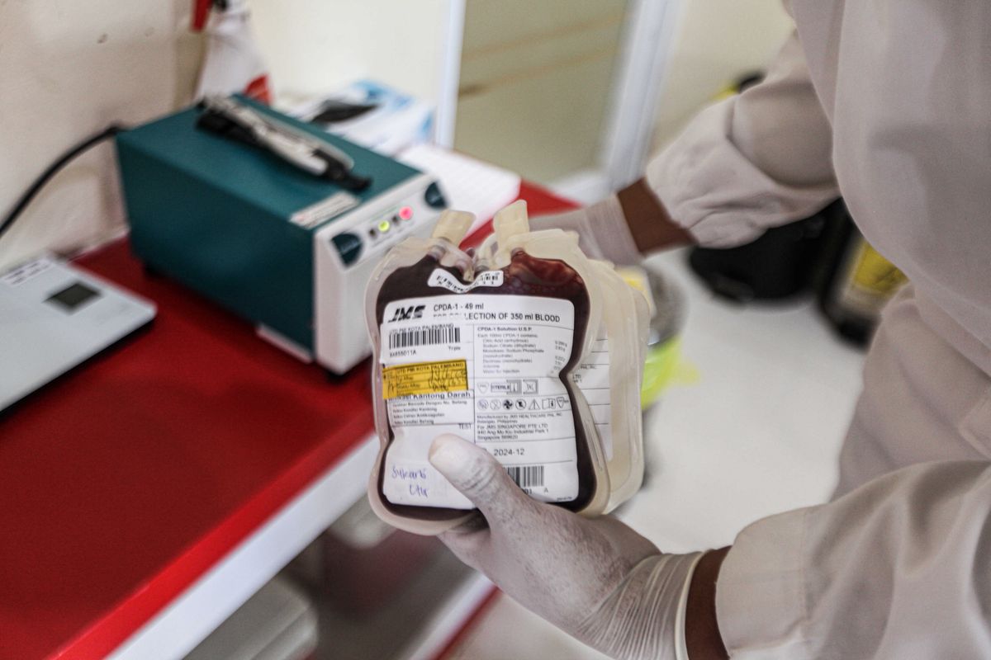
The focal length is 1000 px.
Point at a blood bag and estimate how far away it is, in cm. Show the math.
Location: (504, 368)
Opposite edges: (452, 211), (548, 502)
Apparent size = sqrt((548 - 452)^2 + (502 - 211)^2) = 306 px
Real size: about 15.3 cm
Depth = focal length * real size / apparent size = 1000 * 15.3 / 306 = 50.0 cm
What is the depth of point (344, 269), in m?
0.616
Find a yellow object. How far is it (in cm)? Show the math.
Location: (424, 378)
Opposite edges: (381, 383), (467, 373)
Apparent size = sqrt((467 - 381)^2 + (383 - 373)^2) = 87 px
Real size: about 4.2 cm
Depth = focal length * real size / apparent size = 1000 * 4.2 / 87 = 48.3 cm
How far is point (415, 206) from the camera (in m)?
0.683
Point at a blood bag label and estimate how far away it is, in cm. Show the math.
Location: (489, 396)
Opposite edges: (441, 271), (538, 499)
Apparent size = sqrt((538 - 441)^2 + (499 - 271)^2) = 248 px
Real size: about 12.2 cm
Depth = focal length * real size / apparent size = 1000 * 12.2 / 248 = 49.2 cm
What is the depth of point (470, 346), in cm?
49.3
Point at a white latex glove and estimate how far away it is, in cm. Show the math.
Location: (596, 231)
Opposite edges: (531, 218), (642, 256)
Apparent size = sqrt((642 - 531)^2 + (256 - 218)^2) = 117 px
Real size: about 8.5 cm
Depth = focal length * real size / apparent size = 1000 * 8.5 / 117 = 72.6 cm
